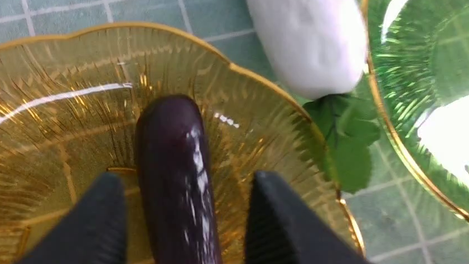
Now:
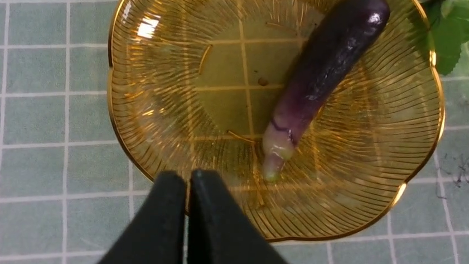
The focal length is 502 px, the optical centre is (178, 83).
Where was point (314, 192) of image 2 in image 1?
out of view
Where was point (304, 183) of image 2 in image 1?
out of view
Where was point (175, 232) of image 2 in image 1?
on the gripper
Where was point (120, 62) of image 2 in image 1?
out of view
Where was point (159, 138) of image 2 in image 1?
out of view
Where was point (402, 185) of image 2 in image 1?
out of view
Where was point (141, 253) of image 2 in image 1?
on the gripper
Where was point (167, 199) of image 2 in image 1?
on the gripper
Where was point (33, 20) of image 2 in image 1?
out of view
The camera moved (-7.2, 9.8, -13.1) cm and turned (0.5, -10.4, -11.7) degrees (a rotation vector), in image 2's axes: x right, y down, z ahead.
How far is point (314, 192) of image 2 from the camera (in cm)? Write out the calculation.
Same point in image 1: out of view, so can't triangulate
Depth ≈ 37.5 cm
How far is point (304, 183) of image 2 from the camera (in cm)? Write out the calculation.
Same point in image 1: out of view, so can't triangulate
Depth ≈ 37.9 cm
